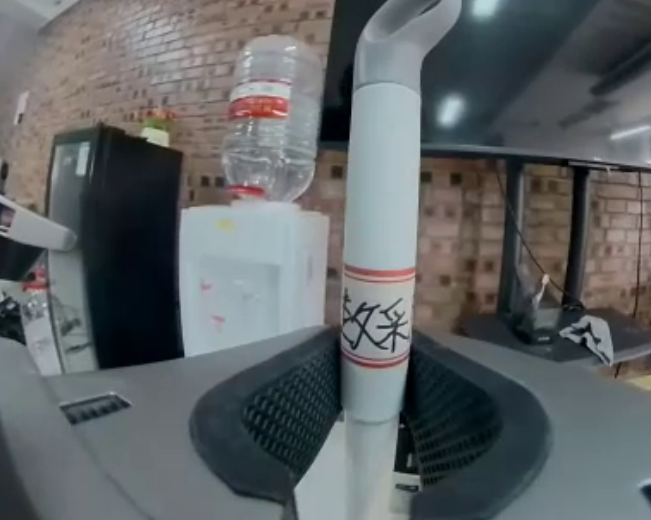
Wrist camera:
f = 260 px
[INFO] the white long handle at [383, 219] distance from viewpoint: 7.7 centimetres.
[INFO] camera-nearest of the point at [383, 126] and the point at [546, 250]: The point at [383, 126].
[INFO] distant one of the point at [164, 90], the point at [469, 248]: The point at [164, 90].
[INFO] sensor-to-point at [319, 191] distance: 93.6 centimetres.
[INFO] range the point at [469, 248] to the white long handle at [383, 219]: 90.2 centimetres.
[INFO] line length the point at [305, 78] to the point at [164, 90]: 95.6 centimetres.
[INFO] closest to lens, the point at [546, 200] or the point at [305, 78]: The point at [305, 78].
